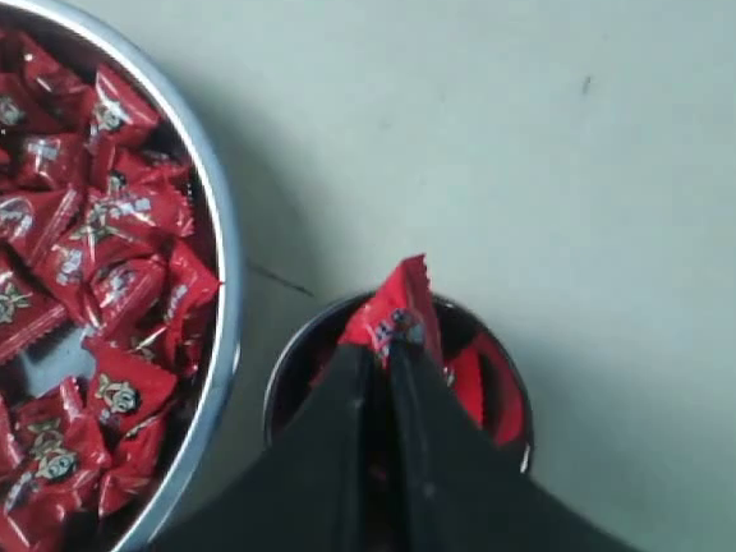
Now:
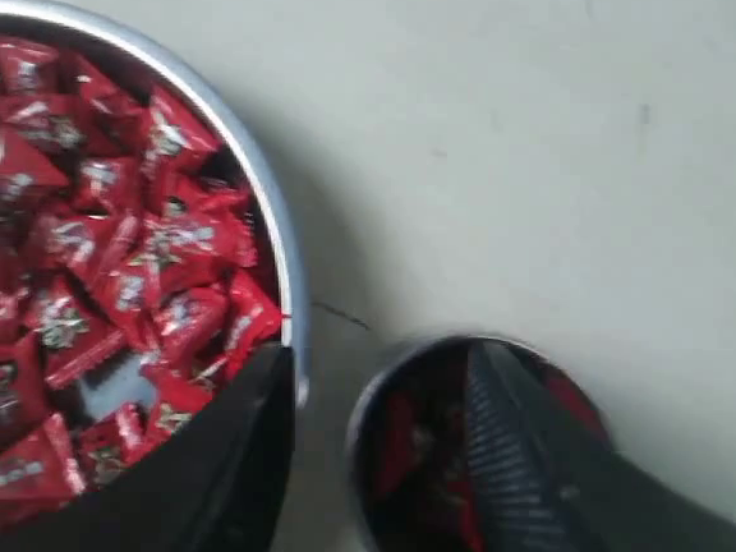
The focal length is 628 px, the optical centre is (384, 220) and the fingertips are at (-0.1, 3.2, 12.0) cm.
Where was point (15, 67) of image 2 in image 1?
out of view
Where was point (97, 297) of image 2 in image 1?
[38, 271]
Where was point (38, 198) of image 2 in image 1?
out of view
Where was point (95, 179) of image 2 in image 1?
[37, 155]
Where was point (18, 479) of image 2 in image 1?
out of view
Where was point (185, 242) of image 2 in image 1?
[123, 213]
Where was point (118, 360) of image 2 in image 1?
[60, 334]
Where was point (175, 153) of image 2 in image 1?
[118, 128]
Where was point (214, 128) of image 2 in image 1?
[155, 102]
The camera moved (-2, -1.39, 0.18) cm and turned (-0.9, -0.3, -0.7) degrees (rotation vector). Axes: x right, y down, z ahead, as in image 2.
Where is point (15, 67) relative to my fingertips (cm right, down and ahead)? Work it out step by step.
Match in image 1: out of view, so can't triangulate
Depth by eye ≈ 22.9 cm
Right of the camera ≈ -13.3 cm
Down from the camera ≈ -5.5 cm
From the fingertips = (right, down, depth) - fingertips = (-13.3, -5.5, 22.9) - (-0.1, 3.2, 12.0) = (-13.2, -8.7, 10.9) cm
If I closed now, would that point be between the fingertips? no
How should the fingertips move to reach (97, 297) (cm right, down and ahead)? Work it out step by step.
Match in image 1: (38, 271)
Lens distortion: small
Corrected for the turn = (38, 271) rotated by (0.9, 0.3, 0.7) degrees = (42, 257)
Parallax in x = 42 - 97 = -55 px
Pixels from centre = 42 - 384 = -342 px
Depth = (focal length × move right - pixels from centre × move ahead) / parallax = (628 × (-2) - (-342) × 0.18) / (-55) = (-1256 - (-61.56)) / (-55) = -1194.44 / (-55) = 21.7 cm
Right of the camera ≈ -9.8 cm
Down from the camera ≈ 2.6 cm
From the fingertips = (right, down, depth) - fingertips = (-9.8, 2.6, 21.7) - (-0.1, 3.2, 12.0) = (-9.7, -0.6, 9.7) cm
If I closed now, would that point be between the fingertips? no
